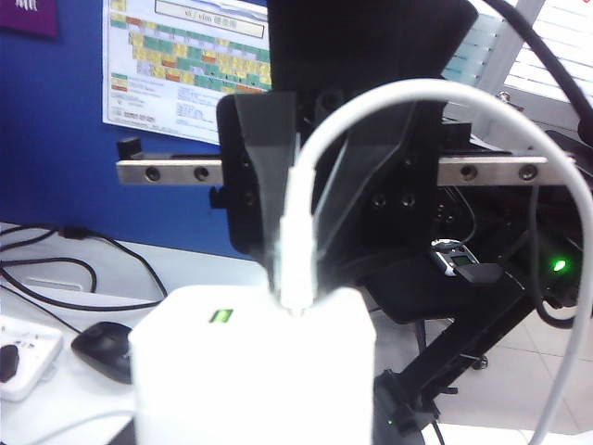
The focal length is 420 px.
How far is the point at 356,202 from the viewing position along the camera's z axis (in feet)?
0.351

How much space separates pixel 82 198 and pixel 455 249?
123.7 cm

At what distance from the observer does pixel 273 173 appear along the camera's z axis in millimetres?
123

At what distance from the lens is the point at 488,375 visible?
5.599 feet

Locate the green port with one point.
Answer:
(220, 316)

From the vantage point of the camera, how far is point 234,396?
0.072 m

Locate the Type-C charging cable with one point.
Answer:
(299, 233)

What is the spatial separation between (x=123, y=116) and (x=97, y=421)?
0.430m

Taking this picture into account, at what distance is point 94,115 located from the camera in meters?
0.655

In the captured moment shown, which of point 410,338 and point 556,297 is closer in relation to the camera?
point 556,297

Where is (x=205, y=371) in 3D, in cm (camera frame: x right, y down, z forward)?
(-1.7, 2.5, 7.3)

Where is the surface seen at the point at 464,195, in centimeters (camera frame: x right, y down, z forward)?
(10.8, -1.9, 28.3)

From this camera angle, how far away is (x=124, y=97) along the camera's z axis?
0.638 m

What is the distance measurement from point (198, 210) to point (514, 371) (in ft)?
5.212

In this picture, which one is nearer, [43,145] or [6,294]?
[6,294]

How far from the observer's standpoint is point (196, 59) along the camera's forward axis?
24.15 inches

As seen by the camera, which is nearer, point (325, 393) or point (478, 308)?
point (325, 393)

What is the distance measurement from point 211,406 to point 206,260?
758 millimetres

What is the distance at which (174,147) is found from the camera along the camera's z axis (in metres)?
0.688
